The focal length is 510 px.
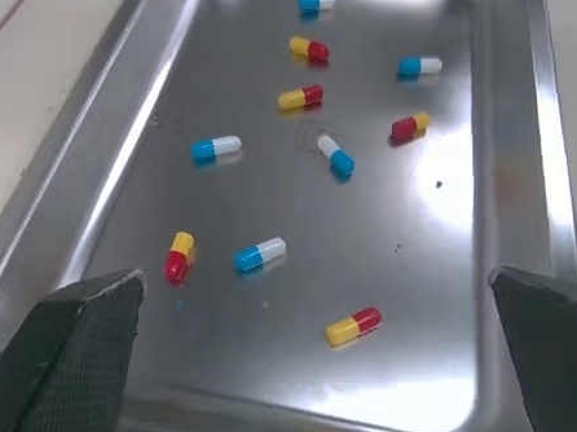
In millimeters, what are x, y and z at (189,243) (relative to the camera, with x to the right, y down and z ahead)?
(-40, 11, 202)

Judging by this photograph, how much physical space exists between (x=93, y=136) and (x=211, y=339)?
0.108 metres

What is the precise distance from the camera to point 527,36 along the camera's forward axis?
0.243 meters

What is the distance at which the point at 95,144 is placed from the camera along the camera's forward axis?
22.3 cm

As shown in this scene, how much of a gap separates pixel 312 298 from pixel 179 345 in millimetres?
52

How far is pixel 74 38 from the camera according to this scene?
27.9 centimetres

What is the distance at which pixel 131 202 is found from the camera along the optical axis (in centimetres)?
21.9

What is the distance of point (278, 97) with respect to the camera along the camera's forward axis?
0.823 feet

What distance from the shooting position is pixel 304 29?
28.2 cm

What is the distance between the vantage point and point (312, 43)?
268mm

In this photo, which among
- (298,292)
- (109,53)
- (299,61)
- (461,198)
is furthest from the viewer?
(299,61)

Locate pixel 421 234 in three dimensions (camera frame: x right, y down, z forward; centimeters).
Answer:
(5.3, 0.8, 20.6)

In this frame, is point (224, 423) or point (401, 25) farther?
point (401, 25)

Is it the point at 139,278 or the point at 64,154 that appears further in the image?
the point at 64,154

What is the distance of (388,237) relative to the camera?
0.205 meters

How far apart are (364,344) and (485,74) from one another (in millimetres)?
150

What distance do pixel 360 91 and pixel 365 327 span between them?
124 mm

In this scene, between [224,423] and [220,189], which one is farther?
[220,189]

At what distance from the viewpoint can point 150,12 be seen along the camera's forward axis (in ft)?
0.880

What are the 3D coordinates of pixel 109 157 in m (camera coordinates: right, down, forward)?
(-0.081, -0.026, 0.228)

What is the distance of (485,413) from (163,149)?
17.0 cm

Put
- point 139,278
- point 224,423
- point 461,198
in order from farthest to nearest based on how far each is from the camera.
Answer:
point 461,198 > point 224,423 > point 139,278

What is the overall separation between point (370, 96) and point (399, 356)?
0.428ft
